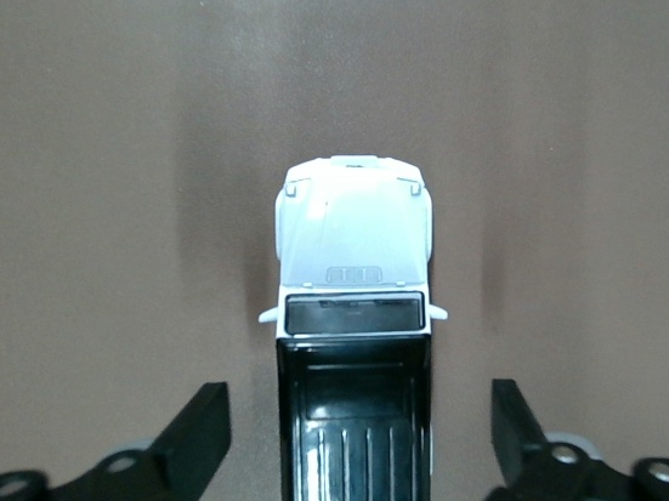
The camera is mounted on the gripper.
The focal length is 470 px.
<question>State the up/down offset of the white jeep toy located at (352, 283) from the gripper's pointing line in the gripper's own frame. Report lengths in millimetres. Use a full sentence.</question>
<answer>According to the wrist camera, the white jeep toy located at (352, 283) sits relative to the claw's center line at 43 mm up.</answer>
